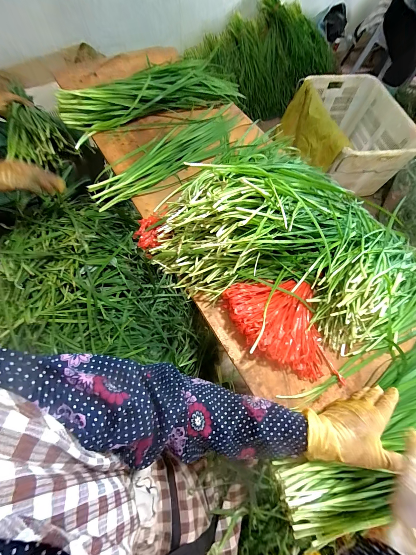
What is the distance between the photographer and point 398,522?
208 millimetres

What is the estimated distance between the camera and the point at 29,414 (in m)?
0.164

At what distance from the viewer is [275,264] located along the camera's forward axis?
0.473m

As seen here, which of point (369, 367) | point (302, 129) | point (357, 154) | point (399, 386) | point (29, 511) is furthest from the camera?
point (302, 129)

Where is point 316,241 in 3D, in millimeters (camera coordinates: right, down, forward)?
(223, -74, 466)

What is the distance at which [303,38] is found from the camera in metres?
1.749

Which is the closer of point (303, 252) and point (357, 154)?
point (303, 252)

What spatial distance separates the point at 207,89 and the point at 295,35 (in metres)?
1.784

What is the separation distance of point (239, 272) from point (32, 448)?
0.367 m

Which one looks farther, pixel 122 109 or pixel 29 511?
pixel 122 109

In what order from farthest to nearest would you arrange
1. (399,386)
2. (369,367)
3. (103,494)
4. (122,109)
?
1. (122,109)
2. (369,367)
3. (399,386)
4. (103,494)

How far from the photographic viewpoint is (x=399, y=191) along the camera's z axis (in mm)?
1228

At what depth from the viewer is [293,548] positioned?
0.565 meters

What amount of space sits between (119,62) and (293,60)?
5.440 ft

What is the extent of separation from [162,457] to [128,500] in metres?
0.151

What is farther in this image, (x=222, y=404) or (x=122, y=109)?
(x=122, y=109)

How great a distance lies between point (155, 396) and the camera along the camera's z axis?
0.262 metres

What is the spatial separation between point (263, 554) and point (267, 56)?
270.4cm

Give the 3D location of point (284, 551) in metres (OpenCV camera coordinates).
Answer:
(0.190, 0.682, 0.561)

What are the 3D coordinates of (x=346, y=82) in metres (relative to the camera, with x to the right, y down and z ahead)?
(0.892, -1.254, 1.454)

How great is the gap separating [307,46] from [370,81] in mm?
735

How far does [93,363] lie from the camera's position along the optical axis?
262 mm

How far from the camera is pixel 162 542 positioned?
1.177ft
